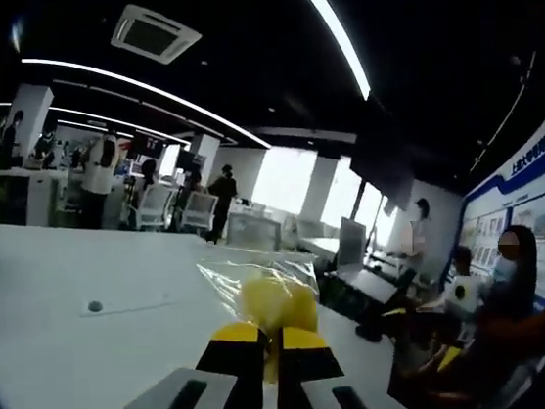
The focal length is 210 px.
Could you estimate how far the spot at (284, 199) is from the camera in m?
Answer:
Looks like 4.67 m.
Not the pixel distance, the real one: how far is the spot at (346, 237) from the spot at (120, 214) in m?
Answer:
Best guess: 2.69 m.
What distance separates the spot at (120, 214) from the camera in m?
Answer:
It's 2.21 m away.
